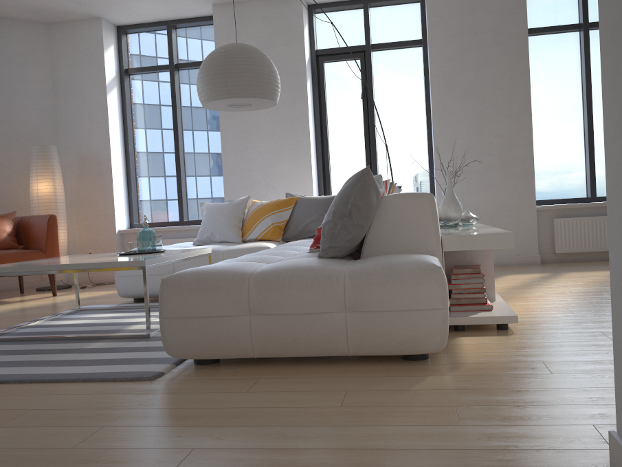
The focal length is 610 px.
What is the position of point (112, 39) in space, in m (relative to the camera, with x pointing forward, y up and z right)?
(7.14, 2.25, -2.31)

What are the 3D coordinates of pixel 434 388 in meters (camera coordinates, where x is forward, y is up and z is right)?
(2.17, -0.55, 0.44)

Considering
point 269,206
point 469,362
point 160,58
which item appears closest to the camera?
point 469,362

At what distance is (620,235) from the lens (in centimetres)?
131

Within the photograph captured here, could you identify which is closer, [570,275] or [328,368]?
[328,368]

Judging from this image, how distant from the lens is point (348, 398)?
6.94 feet

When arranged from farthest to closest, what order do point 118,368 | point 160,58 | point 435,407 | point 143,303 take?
1. point 160,58
2. point 143,303
3. point 118,368
4. point 435,407

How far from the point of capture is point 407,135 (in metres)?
6.83

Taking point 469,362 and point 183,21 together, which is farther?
point 183,21

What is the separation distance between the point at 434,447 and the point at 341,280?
3.29 ft

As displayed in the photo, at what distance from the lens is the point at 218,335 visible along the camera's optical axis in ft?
8.61

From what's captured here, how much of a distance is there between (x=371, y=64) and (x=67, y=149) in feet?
11.8

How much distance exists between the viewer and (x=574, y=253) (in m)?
6.25

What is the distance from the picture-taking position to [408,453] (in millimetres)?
1606

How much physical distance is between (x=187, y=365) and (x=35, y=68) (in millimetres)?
5490

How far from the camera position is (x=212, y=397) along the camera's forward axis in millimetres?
2229

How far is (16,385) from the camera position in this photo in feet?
8.51

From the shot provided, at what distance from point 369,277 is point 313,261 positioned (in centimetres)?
32

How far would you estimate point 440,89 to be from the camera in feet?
20.7

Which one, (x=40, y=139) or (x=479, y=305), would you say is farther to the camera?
(x=40, y=139)

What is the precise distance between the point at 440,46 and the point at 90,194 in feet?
13.8

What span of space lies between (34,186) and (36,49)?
64.6 inches

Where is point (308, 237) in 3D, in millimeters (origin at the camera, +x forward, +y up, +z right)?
(5395, -36, -23)
